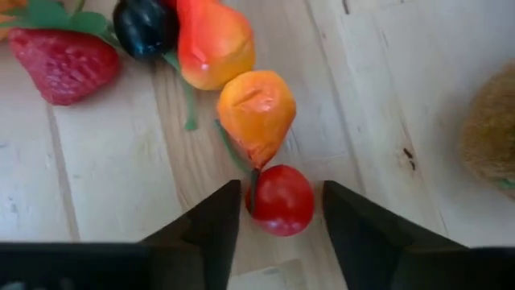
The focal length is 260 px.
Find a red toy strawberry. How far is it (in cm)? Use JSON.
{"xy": [65, 53], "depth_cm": 8.9}
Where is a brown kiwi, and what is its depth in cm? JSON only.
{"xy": [487, 141], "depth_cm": 9.2}
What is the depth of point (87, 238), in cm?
10.8
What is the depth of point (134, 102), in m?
0.11
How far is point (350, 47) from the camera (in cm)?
11.8
